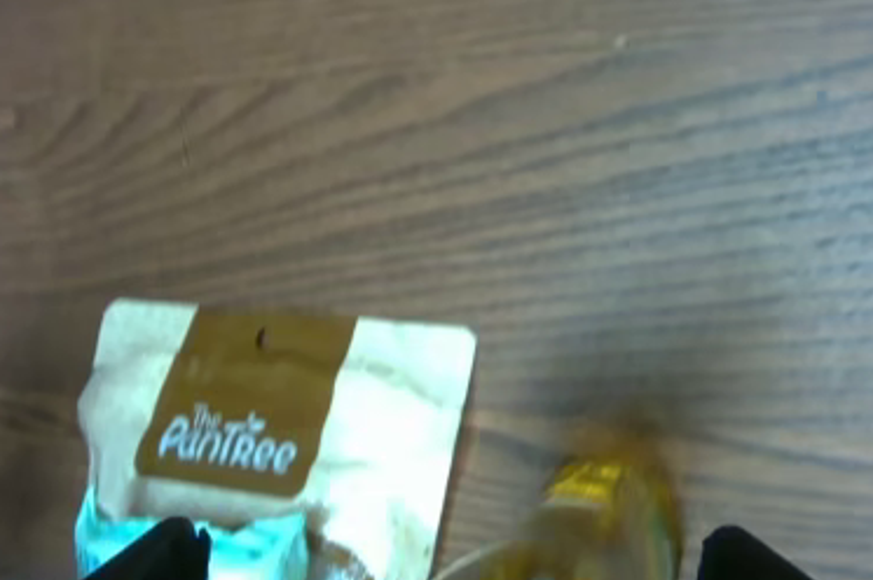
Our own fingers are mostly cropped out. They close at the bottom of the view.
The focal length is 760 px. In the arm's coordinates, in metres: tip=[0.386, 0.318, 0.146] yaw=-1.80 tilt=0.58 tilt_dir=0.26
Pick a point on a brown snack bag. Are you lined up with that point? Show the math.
Brown snack bag: pixel (263, 415)
Where the gripper would land: (616, 430)
Gap right in the image ~ -0.116 m
Gap up in the image ~ 0.002 m
Image right, in the arm's axes = (cos(yaw), sin(yaw)) = (cos(-1.80), sin(-1.80)) = (-0.227, -0.974)
Image up, in the arm's axes = (-sin(yaw), cos(yaw)) = (0.974, -0.227)
Move = gap right * image right + gap up * image up = -0.116 * (-0.227, -0.974) + 0.002 * (0.974, -0.227) = (0.028, 0.113) m
New position = tip + move = (0.386, 0.318) + (0.028, 0.113) = (0.414, 0.431) m
Distance to move = sqrt(0.028**2 + 0.113**2) = 0.116 m
Lined up (within 0.02 m)? 0.116 >= 0.02, so no
